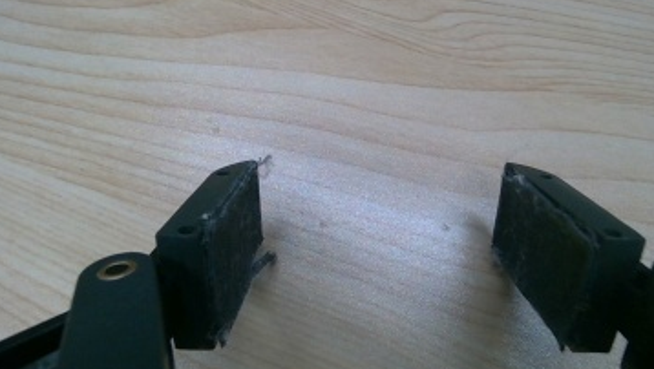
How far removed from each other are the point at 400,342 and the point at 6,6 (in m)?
0.18

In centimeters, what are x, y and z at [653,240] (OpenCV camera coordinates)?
(8.6, 1.5, 10.1)

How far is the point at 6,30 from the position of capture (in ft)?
0.48

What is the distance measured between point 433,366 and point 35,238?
0.348 feet

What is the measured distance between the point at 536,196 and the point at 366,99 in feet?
0.21

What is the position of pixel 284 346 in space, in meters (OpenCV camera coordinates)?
(-0.010, 0.037, 0.093)

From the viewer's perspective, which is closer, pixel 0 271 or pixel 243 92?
pixel 0 271

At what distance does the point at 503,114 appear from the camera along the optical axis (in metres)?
0.12

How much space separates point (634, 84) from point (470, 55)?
55mm

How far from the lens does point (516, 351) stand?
0.09 metres

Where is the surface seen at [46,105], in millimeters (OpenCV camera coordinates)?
(-89, -25, 129)

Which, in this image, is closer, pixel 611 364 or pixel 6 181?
pixel 611 364

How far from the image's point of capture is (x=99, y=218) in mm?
110

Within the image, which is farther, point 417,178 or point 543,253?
point 417,178

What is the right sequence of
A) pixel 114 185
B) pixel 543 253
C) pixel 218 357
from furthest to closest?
pixel 114 185 > pixel 218 357 > pixel 543 253

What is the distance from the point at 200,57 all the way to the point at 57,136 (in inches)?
1.96

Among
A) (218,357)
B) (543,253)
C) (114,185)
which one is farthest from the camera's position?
(114,185)

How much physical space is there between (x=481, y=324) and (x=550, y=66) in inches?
3.60

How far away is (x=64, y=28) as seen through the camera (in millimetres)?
146

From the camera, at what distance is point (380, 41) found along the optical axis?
0.14 meters

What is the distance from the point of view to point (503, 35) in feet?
0.45

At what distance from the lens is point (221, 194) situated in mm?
76

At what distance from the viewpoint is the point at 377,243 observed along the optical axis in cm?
10.3
